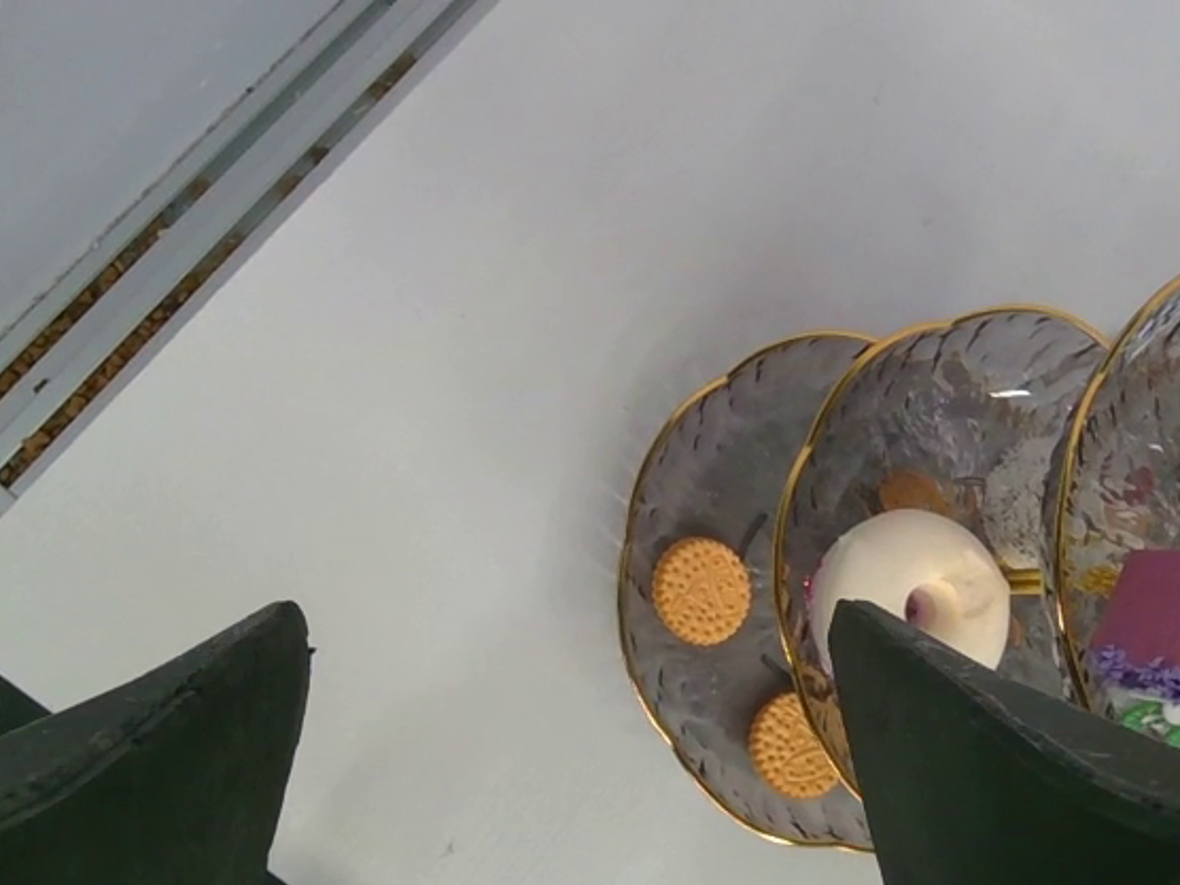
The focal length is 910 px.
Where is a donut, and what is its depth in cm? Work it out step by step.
Pixel: (909, 563)
Endpoints: (811, 590), (1008, 588)
Apparent size = sqrt((1008 - 811)^2 + (590 - 588)^2) = 197 px
True size ≈ 6.9 cm
Depth = focal length * true size / apparent size = 910 * 6.9 / 197 = 31.9 cm
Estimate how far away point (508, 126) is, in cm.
43.8
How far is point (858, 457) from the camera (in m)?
0.29
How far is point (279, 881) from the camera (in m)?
0.38
